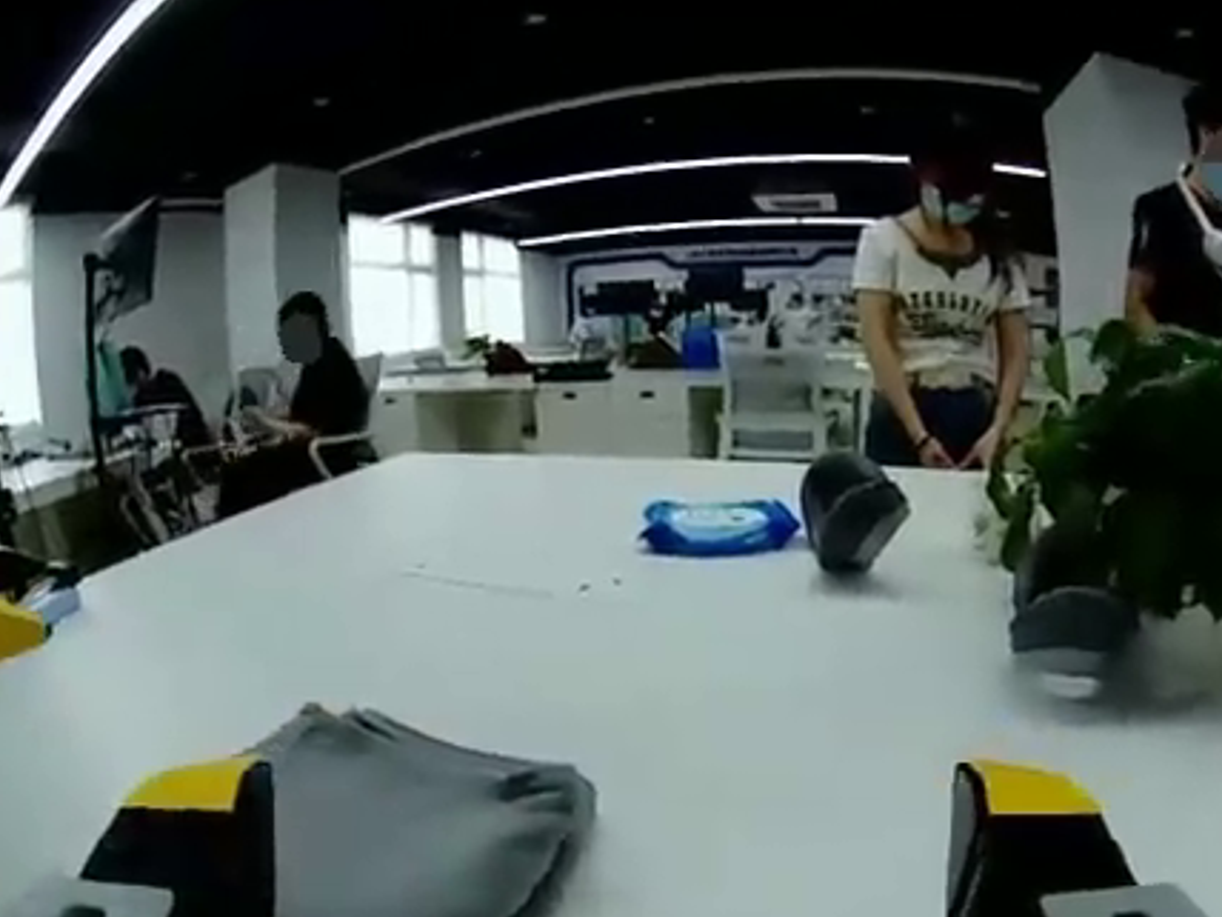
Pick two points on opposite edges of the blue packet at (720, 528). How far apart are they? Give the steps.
Real size ≈ 17.3 cm
Endpoints: (646, 528), (798, 528)
Size in pixels = 798 - 646 = 152 px
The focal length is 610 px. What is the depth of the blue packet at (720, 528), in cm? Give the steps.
Depth = focal length × real size / size in pixels = 610 × 17.3 / 152 = 69.4 cm
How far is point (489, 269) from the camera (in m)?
5.980
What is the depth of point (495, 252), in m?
5.975
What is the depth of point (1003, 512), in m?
0.512
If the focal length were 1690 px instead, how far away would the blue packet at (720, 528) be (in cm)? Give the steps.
Depth = focal length × real size / size in pixels = 1690 × 17.3 / 152 = 192.3 cm
